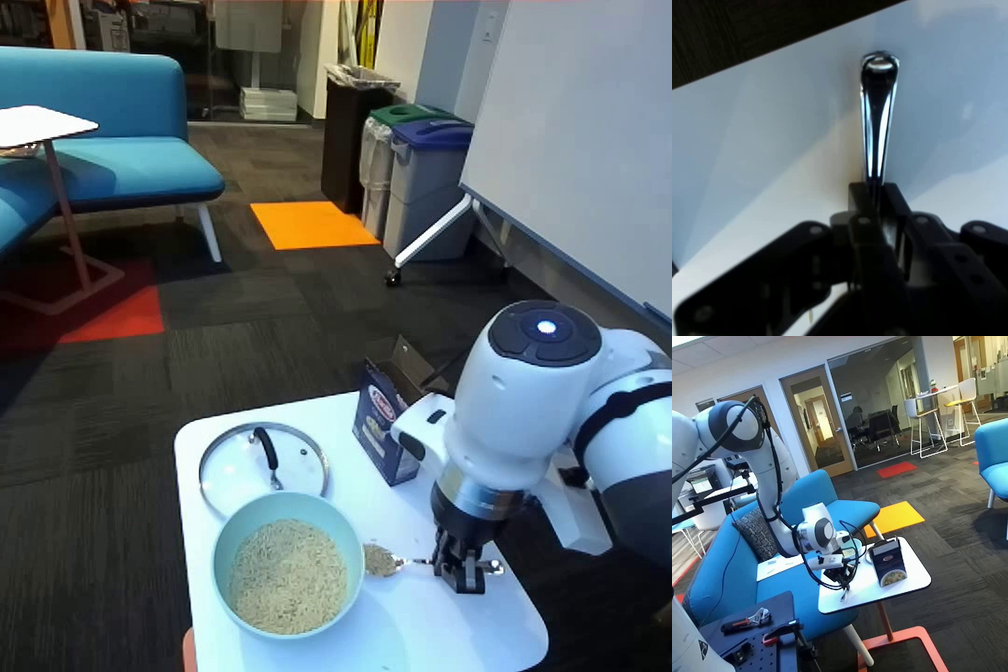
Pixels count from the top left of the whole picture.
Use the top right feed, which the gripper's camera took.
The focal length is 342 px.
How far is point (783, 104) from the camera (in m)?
0.169
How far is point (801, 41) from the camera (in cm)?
16.0
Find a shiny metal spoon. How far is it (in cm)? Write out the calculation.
Location: (876, 112)
Opposite edges: (865, 182), (882, 51)
Size in the image = sqrt((882 - 865)^2 + (182 - 51)^2) = 132 px
Real size: about 6.1 cm
Distance = focal length * real size / size in the image = 342 * 6.1 / 132 = 15.8 cm
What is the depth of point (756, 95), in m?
0.168
